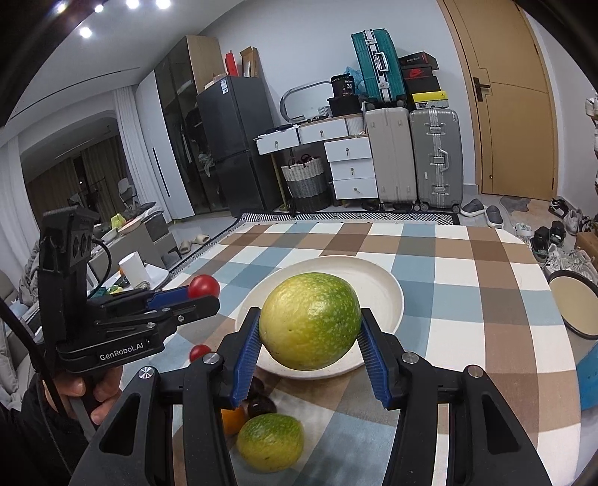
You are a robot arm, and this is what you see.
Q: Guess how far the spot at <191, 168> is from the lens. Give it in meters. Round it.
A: about 3.2 meters
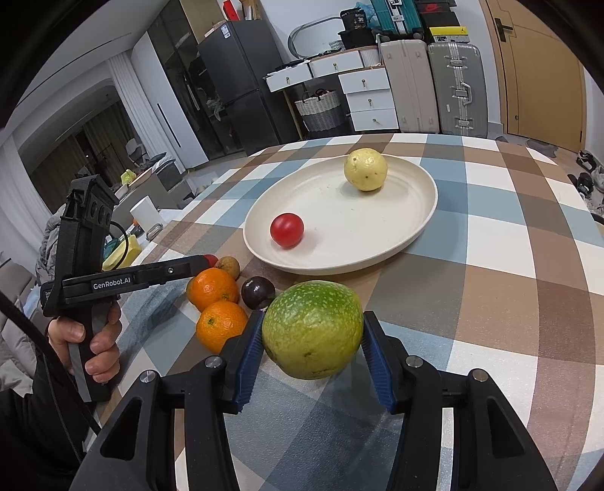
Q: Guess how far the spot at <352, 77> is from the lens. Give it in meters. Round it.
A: about 1.5 meters
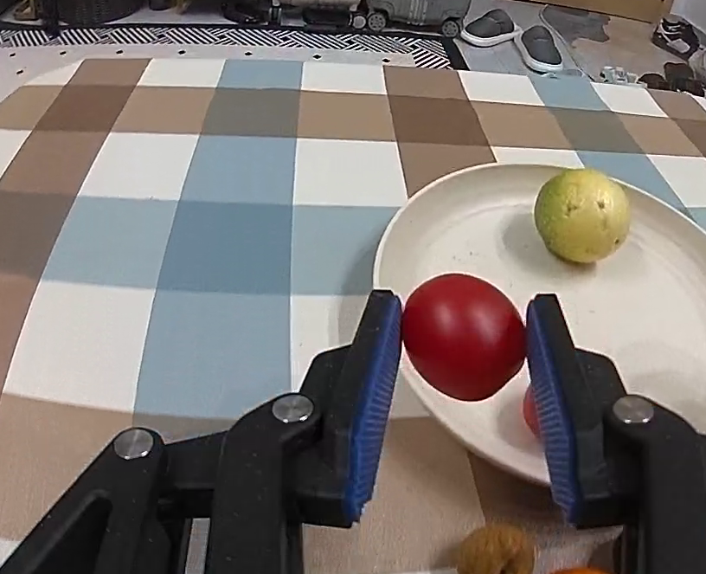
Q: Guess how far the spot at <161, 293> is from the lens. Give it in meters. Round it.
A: about 0.3 meters
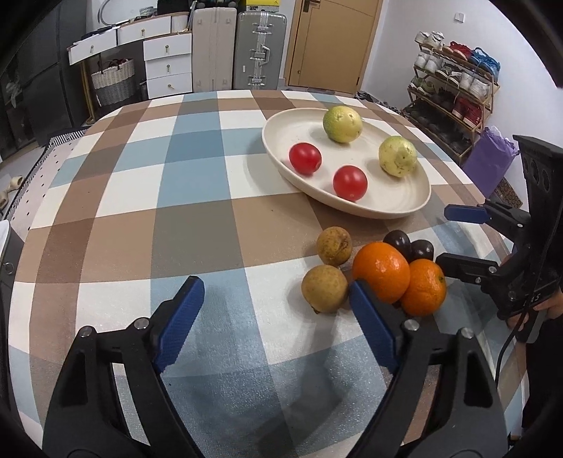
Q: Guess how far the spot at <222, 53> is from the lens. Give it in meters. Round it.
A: about 1.4 meters
